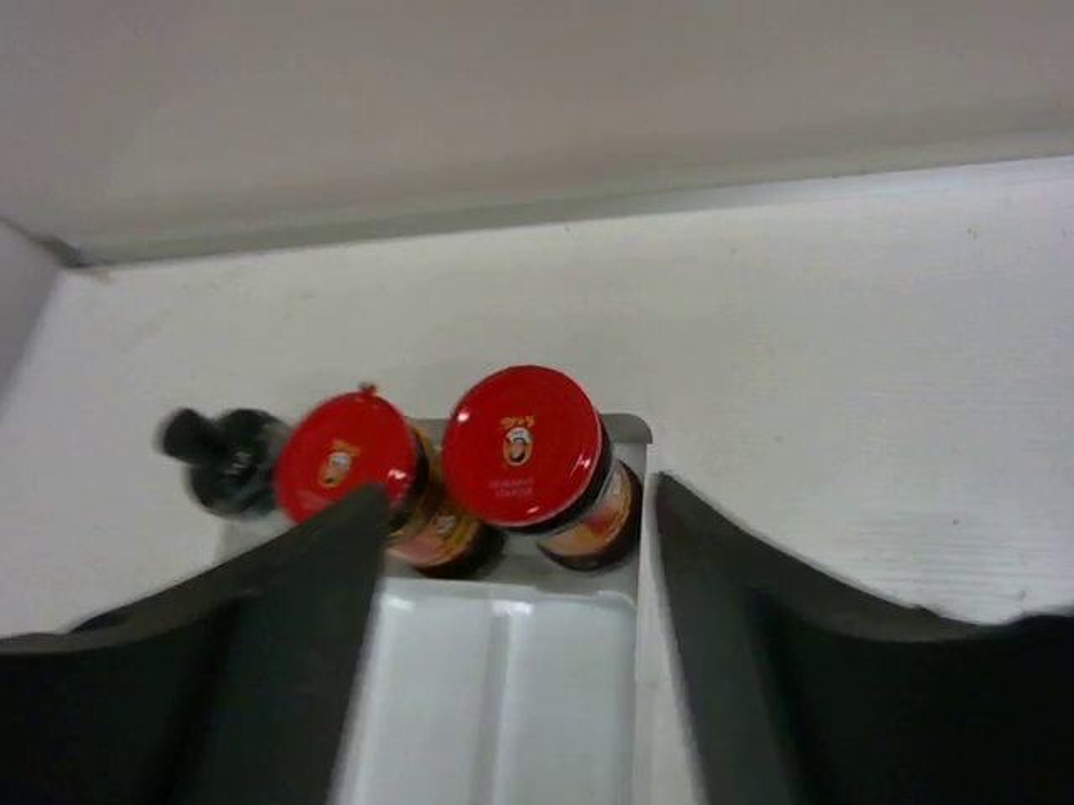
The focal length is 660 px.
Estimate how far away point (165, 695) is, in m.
0.063
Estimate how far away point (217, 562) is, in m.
0.444
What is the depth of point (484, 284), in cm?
47.5
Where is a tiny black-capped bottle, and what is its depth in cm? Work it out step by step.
Position in the image: (229, 451)
Edges: (223, 415), (223, 515)
Size in the image = 515 - 415 = 100 px
Physical size ≈ 5.1 cm
Distance from the camera = focal length × physical size / size in the image = 660 × 5.1 / 100 = 33.7 cm
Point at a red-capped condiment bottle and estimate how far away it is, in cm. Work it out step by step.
Position in the image: (531, 465)
Edges: (512, 533), (589, 401)
Size in the image = √((589 - 512)² + (533 - 401)²) = 153 px
Physical size ≈ 6.0 cm
Distance from the camera = focal length × physical size / size in the image = 660 × 6.0 / 153 = 25.9 cm
